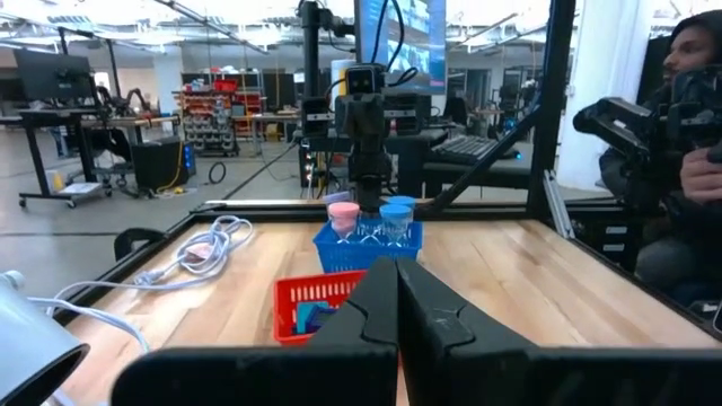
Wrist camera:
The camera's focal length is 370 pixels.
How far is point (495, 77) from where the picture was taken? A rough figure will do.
That's 456 centimeters.

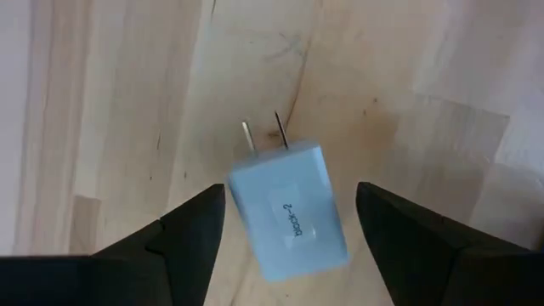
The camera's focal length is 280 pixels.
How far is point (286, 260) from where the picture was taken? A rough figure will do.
That's 10 centimeters.

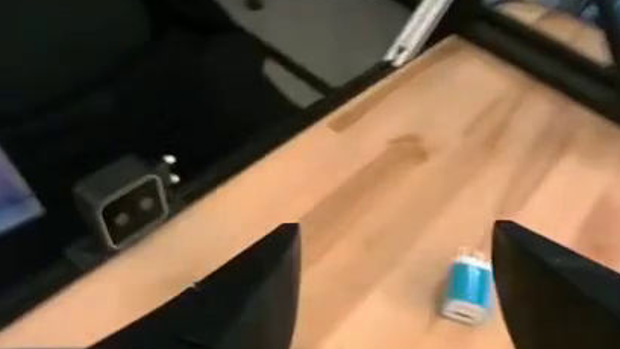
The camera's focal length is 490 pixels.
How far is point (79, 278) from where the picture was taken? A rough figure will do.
That's 33 centimeters.

